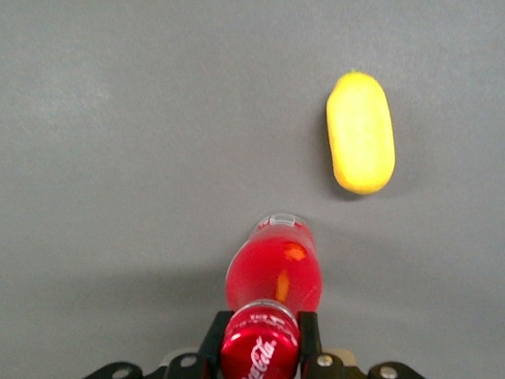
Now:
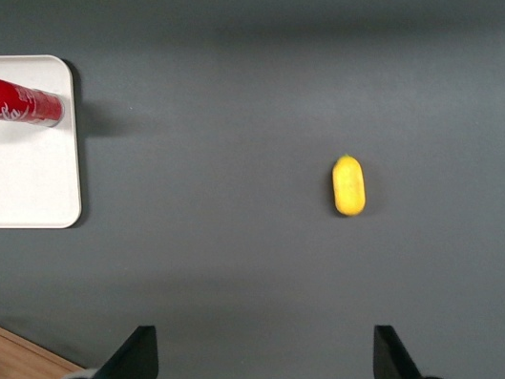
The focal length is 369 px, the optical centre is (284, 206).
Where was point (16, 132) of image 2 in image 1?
out of view
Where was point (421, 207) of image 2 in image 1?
[499, 175]
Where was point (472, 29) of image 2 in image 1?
out of view
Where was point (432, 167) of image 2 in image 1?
out of view
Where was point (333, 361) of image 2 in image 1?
out of view
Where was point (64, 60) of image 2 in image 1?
out of view
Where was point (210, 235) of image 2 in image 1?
[98, 241]
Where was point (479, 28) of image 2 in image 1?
out of view
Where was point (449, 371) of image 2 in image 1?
out of view
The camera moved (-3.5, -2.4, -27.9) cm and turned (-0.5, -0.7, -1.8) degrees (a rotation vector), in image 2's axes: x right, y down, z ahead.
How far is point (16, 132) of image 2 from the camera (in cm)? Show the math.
Match in image 1: out of view, so can't triangulate
Depth by eye ~ 57.5 cm
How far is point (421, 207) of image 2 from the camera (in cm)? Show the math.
Match in image 1: (499, 175)
Lens distortion: small
With the camera's turn undone = (499, 175) rotated by (0.5, 0.7, 1.8) degrees = (506, 178)
Parallax in x = 506 - 421 = 85 px
Pixels from centre = 506 - 284 = 222 px
Depth = (focal length * move right - pixels from centre * move ahead) / parallax = (369 * (-3.5) - 222 * (-27.9)) / 85 = (-1291.5 - (-6193.8)) / 85 = 4902.3 / 85 = 57.7 cm
